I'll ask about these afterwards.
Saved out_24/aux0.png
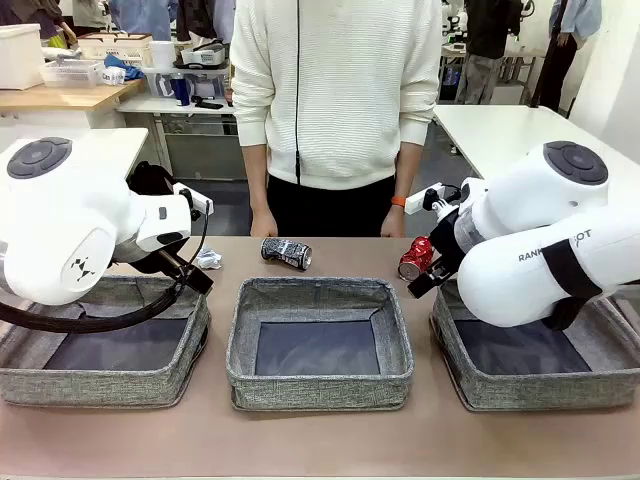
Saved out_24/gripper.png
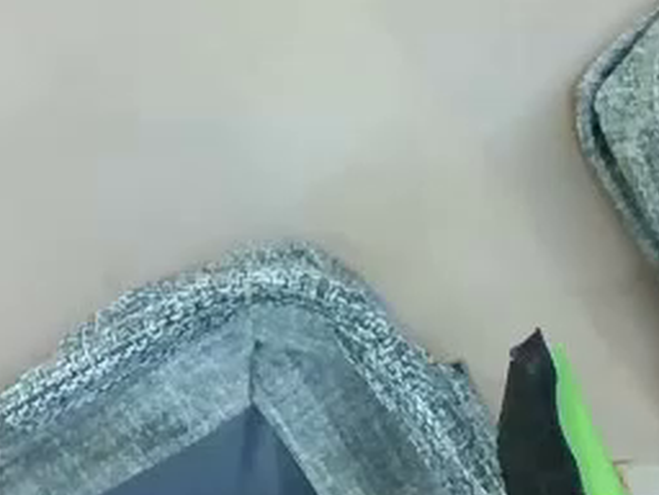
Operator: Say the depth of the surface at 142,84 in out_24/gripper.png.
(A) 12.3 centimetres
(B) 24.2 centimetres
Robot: (B)
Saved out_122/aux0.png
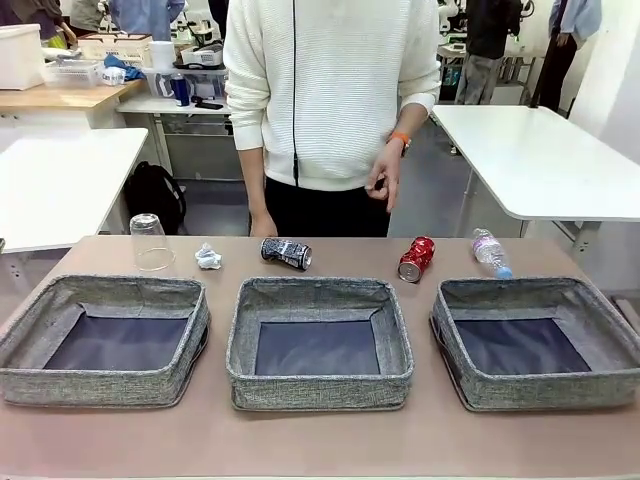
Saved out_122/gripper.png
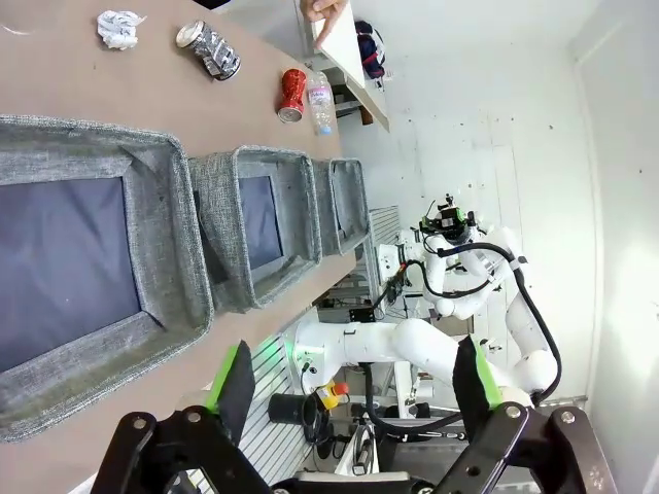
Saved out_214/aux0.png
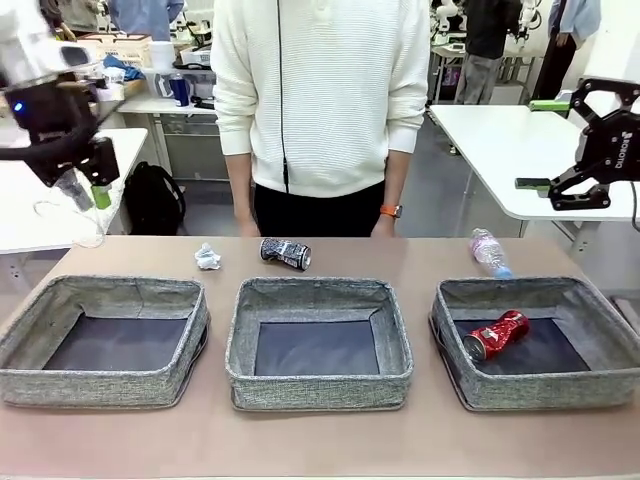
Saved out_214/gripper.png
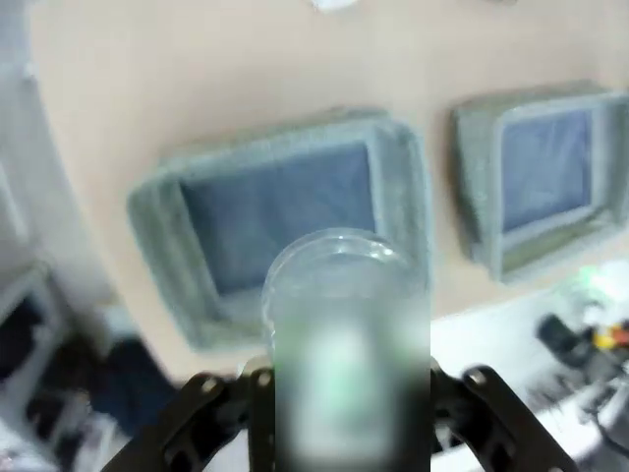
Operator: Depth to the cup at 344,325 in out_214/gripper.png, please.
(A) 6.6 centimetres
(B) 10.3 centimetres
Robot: (B)
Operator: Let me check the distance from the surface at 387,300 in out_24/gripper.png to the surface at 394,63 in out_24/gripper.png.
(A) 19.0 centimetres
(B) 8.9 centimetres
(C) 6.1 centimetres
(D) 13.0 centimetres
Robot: (C)
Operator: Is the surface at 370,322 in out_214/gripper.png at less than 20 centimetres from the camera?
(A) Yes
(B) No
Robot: (A)
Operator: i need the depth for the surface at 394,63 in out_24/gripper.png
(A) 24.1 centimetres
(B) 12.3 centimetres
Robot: (A)
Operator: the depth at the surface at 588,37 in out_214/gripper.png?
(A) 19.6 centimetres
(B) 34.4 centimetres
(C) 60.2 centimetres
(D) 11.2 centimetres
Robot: (B)
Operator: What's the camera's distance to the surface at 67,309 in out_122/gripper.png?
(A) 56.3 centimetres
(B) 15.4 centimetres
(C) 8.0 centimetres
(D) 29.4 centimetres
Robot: (D)
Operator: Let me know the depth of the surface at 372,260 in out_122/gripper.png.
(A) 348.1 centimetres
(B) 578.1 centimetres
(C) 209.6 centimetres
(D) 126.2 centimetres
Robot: (C)
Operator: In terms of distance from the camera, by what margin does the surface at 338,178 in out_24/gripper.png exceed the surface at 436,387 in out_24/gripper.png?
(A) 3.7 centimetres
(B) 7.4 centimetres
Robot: (B)
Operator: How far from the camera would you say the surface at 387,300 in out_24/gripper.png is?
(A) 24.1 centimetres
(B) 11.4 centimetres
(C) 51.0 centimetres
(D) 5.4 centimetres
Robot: (A)
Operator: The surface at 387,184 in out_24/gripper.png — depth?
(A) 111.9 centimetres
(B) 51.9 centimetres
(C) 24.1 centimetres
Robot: (C)
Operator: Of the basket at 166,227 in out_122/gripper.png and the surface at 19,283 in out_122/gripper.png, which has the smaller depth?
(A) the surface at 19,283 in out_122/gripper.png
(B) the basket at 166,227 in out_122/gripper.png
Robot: (A)
